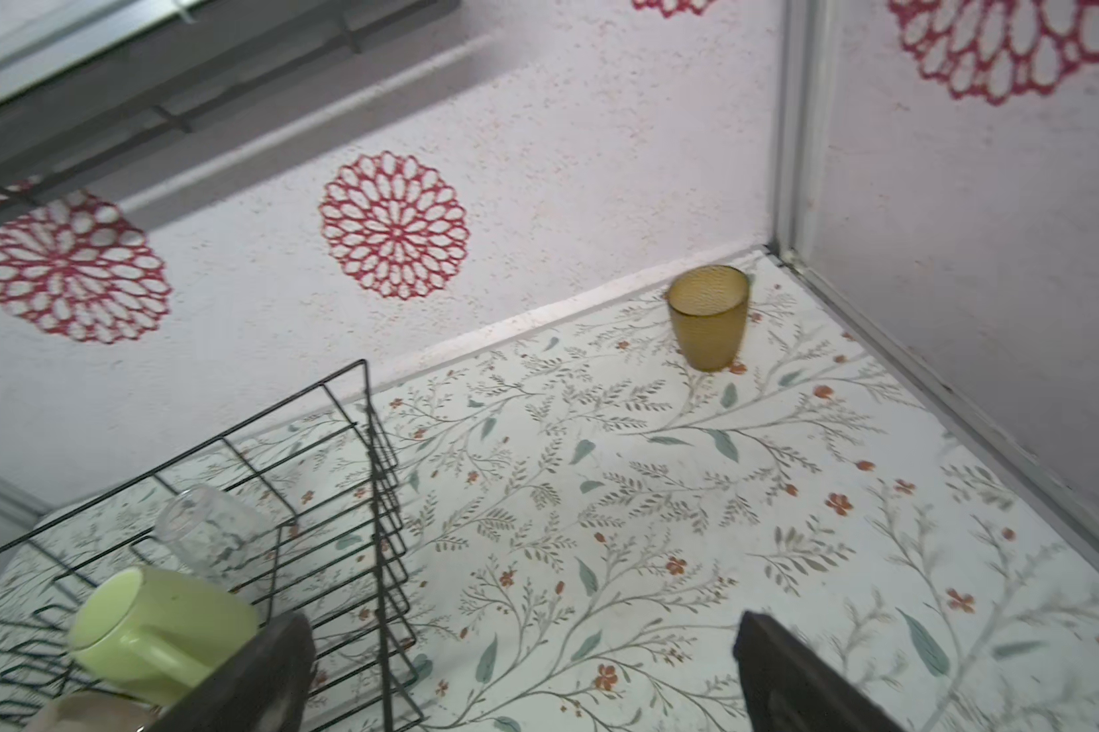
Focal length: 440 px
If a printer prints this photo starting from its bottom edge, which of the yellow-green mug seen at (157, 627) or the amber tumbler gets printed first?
the yellow-green mug
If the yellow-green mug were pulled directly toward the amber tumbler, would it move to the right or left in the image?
right
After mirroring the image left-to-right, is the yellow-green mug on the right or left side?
right
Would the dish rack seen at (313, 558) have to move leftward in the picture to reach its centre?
no
